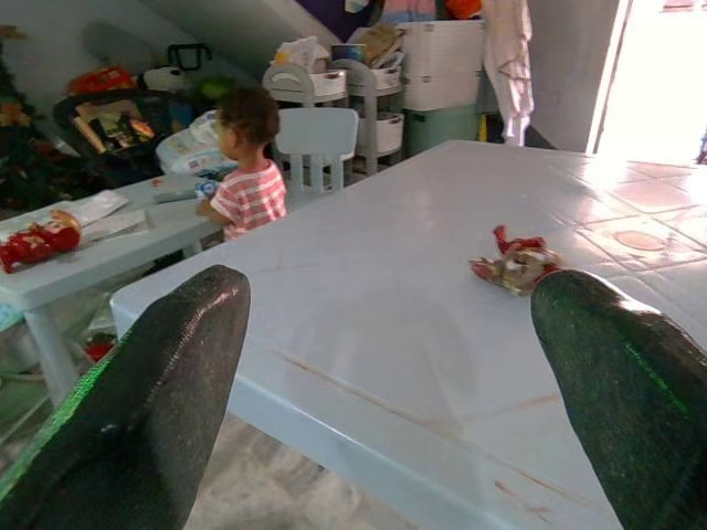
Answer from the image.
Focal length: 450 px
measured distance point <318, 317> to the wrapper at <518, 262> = 17.0 cm
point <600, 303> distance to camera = 8.1 cm
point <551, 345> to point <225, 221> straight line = 119.5 cm
